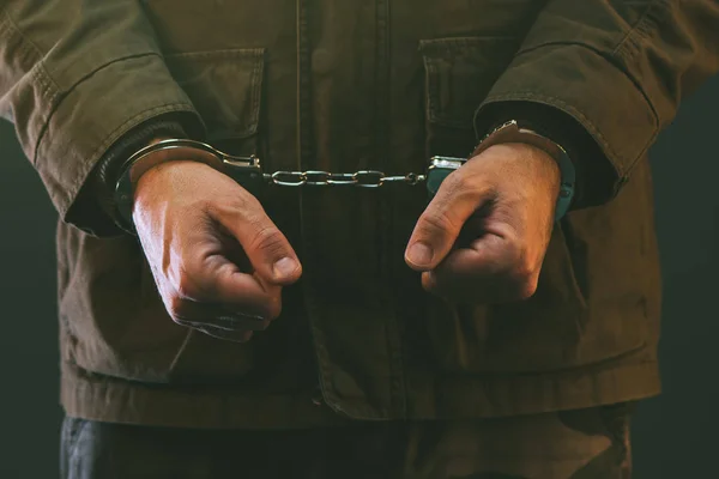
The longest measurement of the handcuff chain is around 9.7 cm.
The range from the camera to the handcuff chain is 87.0 cm.
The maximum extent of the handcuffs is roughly 26.2 cm.
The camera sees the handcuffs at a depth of 86.9 cm.
